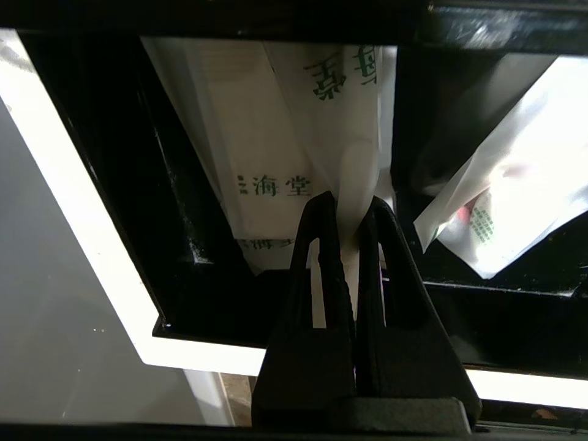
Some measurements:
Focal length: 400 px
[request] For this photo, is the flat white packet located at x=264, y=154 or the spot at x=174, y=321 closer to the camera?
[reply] flat white packet located at x=264, y=154
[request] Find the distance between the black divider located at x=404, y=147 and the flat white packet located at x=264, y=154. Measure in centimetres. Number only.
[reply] 5.6
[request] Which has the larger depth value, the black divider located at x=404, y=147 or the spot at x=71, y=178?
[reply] spot at x=71, y=178
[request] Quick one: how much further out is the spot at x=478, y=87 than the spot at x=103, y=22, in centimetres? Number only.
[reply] 5.9
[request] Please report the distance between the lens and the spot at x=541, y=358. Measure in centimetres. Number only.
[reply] 17.1
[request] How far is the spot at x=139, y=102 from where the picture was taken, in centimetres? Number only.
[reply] 14.0
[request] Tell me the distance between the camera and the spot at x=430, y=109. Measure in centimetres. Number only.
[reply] 13.7
